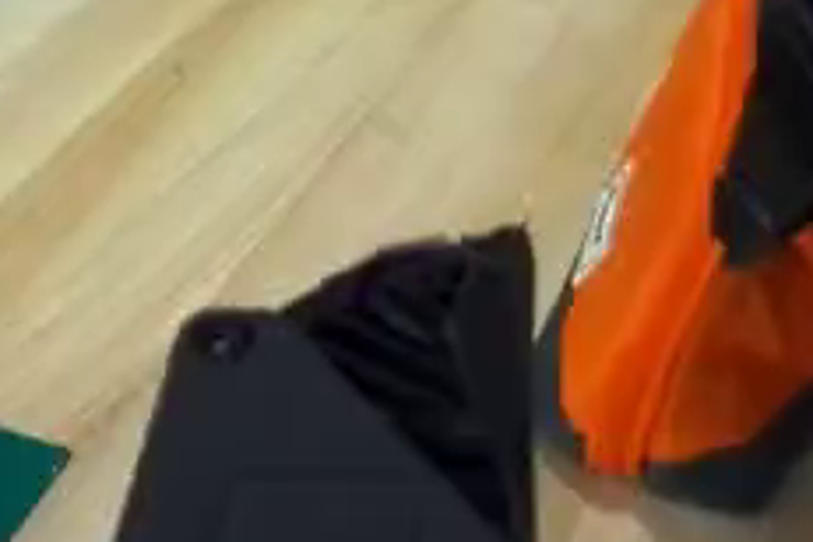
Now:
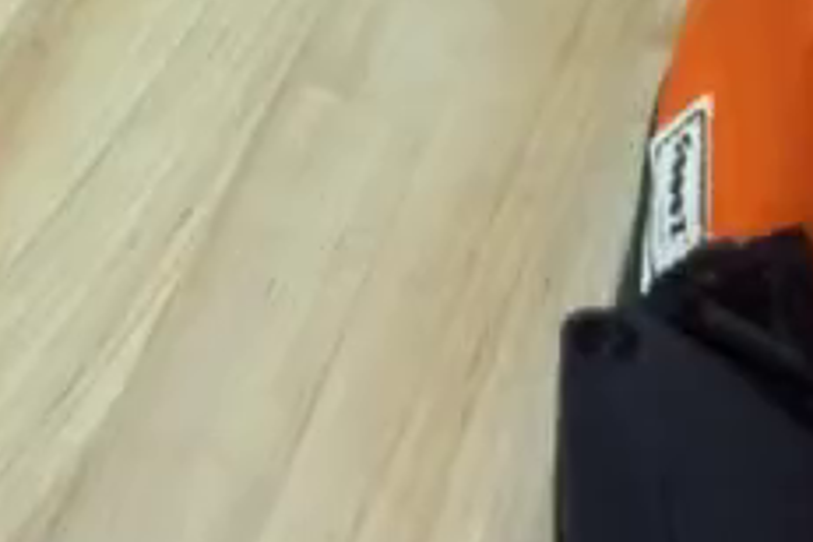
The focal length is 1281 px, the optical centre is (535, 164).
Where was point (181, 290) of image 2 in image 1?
[262, 245]
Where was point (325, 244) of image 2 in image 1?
[369, 235]
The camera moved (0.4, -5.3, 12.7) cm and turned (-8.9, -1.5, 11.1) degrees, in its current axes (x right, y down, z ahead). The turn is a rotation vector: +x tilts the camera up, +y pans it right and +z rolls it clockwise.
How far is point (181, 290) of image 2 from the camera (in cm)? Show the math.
Same point in image 1: (262, 245)
Lens distortion: small
Without the rotation = (262, 245) rotated by (8.9, 1.5, -11.1) degrees = (298, 95)
Parallax in y = 95 - 290 = -195 px
Pixels from centre = 95 - 164 = -69 px
Depth = (focal length × move down - pixels from centre × move ahead) / parallax = (1281 × (-5.3) - (-69) × 12.7) / (-195) = (-6789.3 - (-876.3)) / (-195) = -5913 / (-195) = 30.3 cm
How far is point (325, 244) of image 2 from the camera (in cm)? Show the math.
Same point in image 1: (369, 235)
Lens distortion: small
Without the rotation = (369, 235) rotated by (8.9, 1.5, -11.1) degrees = (400, 64)
Parallax in y = 64 - 244 = -180 px
Pixels from centre = 64 - 164 = -100 px
Depth = (focal length × move down - pixels from centre × move ahead) / parallax = (1281 × (-5.3) - (-100) × 12.7) / (-180) = (-6789.3 - (-1270)) / (-180) = -5519.3 / (-180) = 30.7 cm
